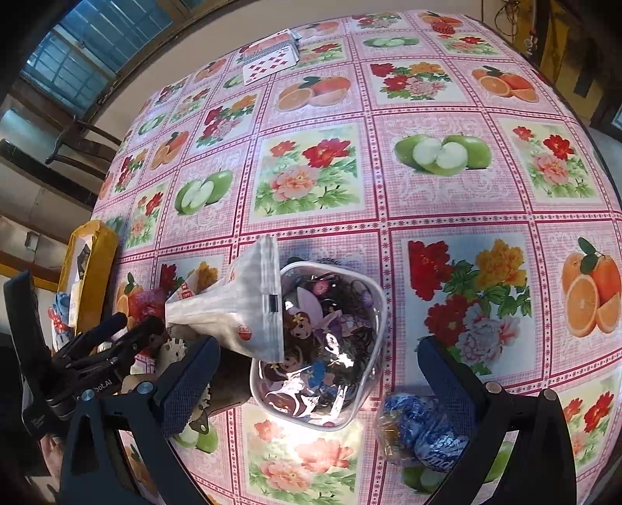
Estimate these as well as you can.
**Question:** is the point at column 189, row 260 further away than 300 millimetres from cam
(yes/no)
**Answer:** No

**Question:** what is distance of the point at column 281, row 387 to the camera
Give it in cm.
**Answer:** 13.0

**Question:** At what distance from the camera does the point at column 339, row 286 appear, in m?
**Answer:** 0.133

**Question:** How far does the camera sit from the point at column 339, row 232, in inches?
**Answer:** 6.8

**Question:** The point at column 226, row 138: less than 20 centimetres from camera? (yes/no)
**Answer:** No

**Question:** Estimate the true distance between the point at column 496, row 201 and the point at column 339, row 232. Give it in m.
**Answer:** 0.127

